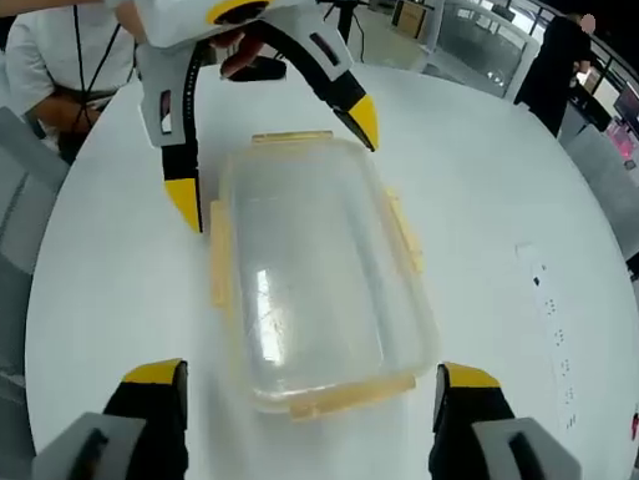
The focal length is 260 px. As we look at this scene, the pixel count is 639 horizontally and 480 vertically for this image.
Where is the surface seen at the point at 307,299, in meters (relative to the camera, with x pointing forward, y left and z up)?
(0.202, 0.010, -0.047)

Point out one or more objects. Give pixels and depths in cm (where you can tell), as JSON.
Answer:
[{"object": "white power strip", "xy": [554, 306]}, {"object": "container", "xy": [312, 281], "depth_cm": 21.1}, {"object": "table", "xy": [505, 168], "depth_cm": 35.4}, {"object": "white shirt", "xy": [50, 56]}]

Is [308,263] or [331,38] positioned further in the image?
[308,263]

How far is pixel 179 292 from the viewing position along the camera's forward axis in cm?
18.9

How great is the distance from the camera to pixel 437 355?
19.1 centimetres

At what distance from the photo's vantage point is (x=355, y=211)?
0.254 metres

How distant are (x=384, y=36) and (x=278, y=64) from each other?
3.825 meters

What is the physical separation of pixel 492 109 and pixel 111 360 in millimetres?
825

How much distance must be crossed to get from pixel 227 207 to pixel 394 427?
0.658ft

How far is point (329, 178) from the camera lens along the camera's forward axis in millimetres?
269

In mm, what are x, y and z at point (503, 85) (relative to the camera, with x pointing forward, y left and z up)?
(731, -761, 623)

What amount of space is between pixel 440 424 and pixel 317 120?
1.128ft

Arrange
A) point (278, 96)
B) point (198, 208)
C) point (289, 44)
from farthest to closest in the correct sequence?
point (278, 96) → point (198, 208) → point (289, 44)

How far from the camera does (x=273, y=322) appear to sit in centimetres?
18.9

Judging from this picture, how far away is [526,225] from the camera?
0.294 meters

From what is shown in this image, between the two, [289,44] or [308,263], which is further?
[308,263]

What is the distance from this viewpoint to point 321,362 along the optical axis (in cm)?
17.9

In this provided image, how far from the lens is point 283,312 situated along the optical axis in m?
0.195
